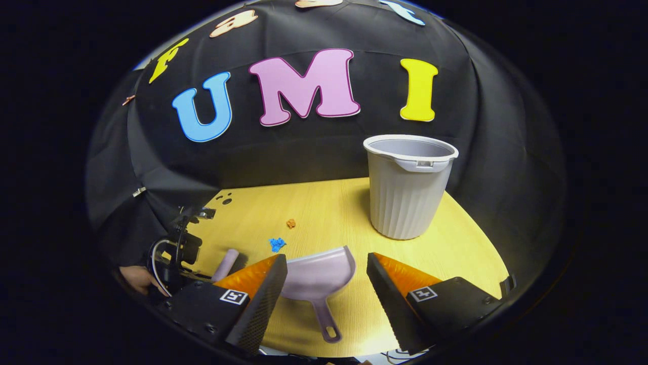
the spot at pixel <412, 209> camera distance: 28.8 centimeters
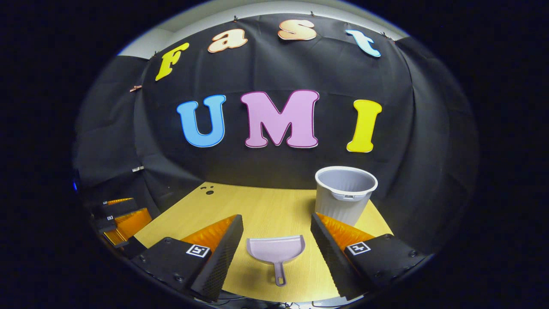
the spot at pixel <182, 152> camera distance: 56.5 centimeters
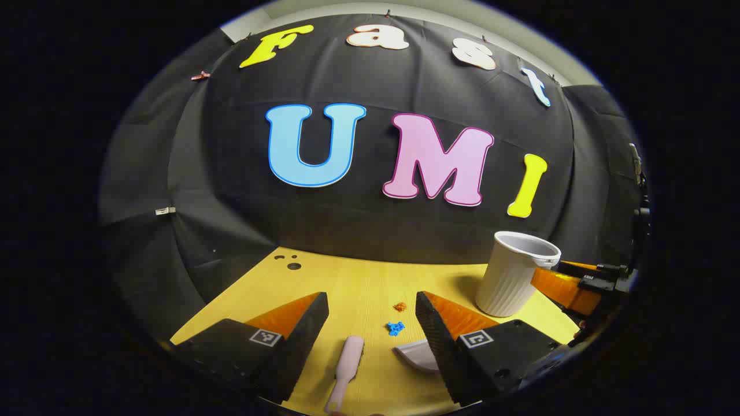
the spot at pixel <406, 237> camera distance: 66.0 centimeters
